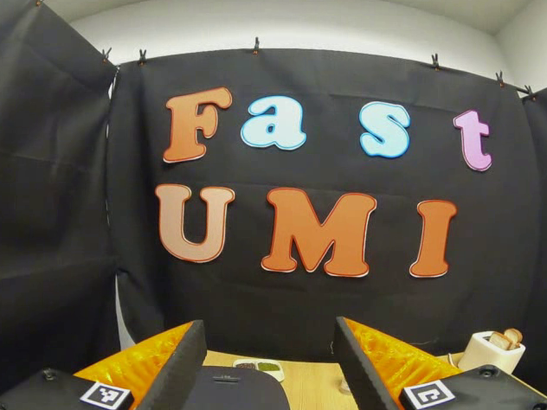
Point (268, 379) or point (474, 100): which one is farther away from the camera?
(A) point (474, 100)
(B) point (268, 379)
A

Give the depth of point (276, 234) relative to the camera.
(A) 1535 mm
(B) 885 mm
B

For this image, determine the depth of point (414, 36).
(A) 1670 mm
(B) 510 mm
(C) 923 mm
C

Can you tell if point (368, 120) is more than 440 mm away from the camera?
(A) No
(B) Yes
B

